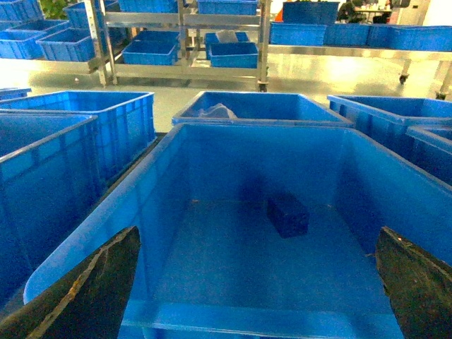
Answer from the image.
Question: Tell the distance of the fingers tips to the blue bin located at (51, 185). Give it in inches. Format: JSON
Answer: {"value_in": 16.2}

